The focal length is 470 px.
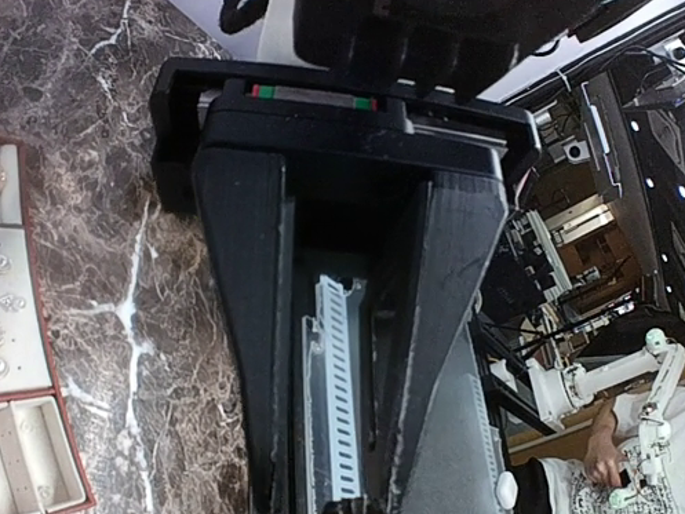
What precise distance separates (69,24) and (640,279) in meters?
5.45

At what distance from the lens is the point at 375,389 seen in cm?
11.9

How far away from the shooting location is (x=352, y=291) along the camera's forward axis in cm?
53.5

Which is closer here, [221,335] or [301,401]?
[221,335]

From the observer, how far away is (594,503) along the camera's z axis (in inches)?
29.64

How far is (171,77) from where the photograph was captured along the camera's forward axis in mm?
103

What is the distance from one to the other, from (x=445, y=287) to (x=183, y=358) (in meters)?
0.25

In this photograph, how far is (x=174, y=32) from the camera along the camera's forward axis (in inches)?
18.83

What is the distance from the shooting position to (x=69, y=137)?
11.77 inches

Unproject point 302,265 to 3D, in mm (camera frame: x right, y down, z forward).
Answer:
(-13, 3, 153)

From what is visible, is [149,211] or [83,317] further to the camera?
[149,211]

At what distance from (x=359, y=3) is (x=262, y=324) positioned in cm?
6.2

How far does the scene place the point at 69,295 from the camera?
252mm

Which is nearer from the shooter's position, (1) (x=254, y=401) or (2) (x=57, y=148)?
(1) (x=254, y=401)

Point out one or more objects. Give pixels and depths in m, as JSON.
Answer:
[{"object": "tray", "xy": [43, 350], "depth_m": 0.201}]

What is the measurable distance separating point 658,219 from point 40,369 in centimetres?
562.0

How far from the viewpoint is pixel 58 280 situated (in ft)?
0.82

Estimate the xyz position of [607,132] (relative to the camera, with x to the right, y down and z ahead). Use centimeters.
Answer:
(42.2, -20.0, 65.8)
